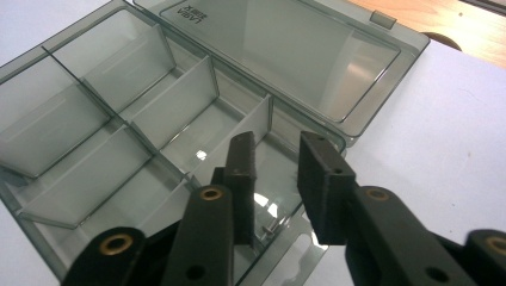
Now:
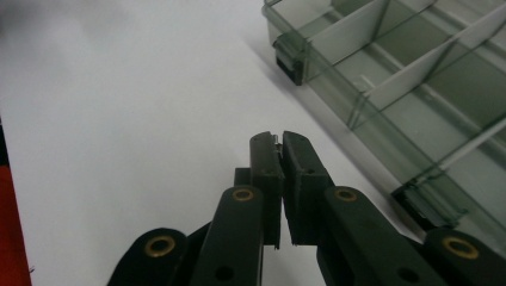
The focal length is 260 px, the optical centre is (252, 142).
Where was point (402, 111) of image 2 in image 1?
[133, 191]
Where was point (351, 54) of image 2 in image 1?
[91, 134]
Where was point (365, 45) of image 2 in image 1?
[106, 122]
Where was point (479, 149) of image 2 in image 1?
hidden
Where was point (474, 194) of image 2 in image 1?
hidden
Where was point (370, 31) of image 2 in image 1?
[96, 111]
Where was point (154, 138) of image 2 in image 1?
out of view
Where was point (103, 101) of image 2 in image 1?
out of view
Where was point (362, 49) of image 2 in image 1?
[103, 127]
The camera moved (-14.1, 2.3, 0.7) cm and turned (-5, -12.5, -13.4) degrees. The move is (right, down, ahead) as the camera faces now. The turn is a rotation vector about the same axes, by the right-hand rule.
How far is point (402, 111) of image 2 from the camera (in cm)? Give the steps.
Match in image 1: (133, 191)
Lens distortion: small
Corrected for the turn = (133, 191) rotated by (5, 12.5, 13.4) degrees = (192, 145)
Parallax in x = 192 - 402 = -210 px
Pixels from centre = 192 - 252 = -60 px
Depth = (focal length * move right - pixels from centre * move ahead) / parallax = (260 * (-14.1) - (-60) * 0.7) / (-210) = (-3666 - (-42)) / (-210) = -3624 / (-210) = 17.3 cm
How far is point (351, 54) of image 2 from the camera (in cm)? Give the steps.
Match in image 1: (91, 134)
Lens distortion: small
Corrected for the turn = (91, 134) rotated by (5, 12.5, 13.4) degrees = (167, 85)
Parallax in x = 167 - 351 = -184 px
Pixels from centre = 167 - 252 = -85 px
Depth = (focal length * move right - pixels from centre * move ahead) / parallax = (260 * (-14.1) - (-85) * 0.7) / (-184) = (-3666 - (-59.5)) / (-184) = -3606.5 / (-184) = 19.6 cm
